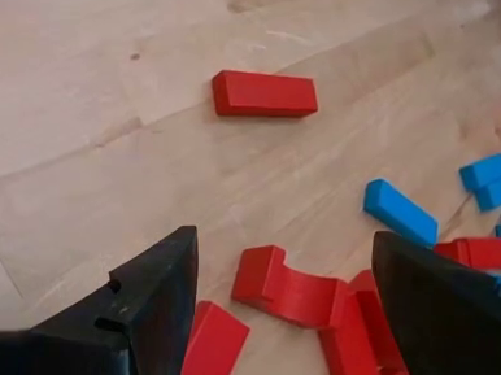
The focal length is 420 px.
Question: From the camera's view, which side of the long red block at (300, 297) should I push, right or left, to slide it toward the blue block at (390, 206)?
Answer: left

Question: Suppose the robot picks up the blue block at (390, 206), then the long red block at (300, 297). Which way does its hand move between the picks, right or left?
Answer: left

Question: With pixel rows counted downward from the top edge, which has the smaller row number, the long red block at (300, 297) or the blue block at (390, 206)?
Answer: the blue block

